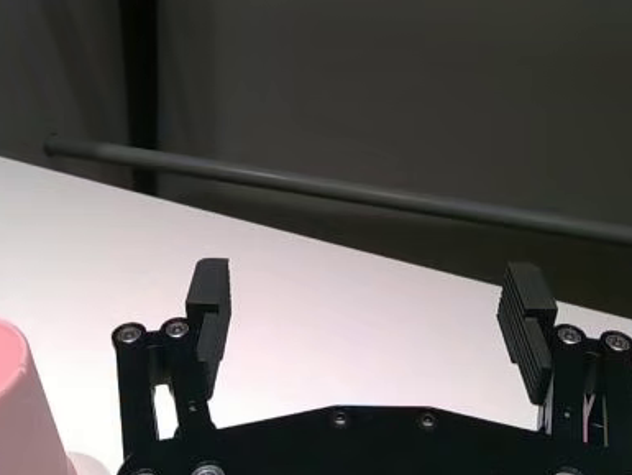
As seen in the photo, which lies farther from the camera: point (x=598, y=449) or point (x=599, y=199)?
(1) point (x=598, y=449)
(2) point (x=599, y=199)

2

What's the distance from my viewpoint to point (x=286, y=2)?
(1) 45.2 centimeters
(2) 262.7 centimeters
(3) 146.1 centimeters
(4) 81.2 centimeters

4

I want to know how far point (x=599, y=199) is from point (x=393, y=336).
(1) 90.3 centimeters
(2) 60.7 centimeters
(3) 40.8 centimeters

2

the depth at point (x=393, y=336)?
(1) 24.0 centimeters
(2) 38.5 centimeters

2

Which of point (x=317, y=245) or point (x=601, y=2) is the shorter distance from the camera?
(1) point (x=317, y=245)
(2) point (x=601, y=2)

1

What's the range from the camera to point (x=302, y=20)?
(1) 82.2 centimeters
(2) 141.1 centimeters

1

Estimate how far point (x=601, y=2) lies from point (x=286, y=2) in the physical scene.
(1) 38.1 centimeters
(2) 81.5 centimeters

1

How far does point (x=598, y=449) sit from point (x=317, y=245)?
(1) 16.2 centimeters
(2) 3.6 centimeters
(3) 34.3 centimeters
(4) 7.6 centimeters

3

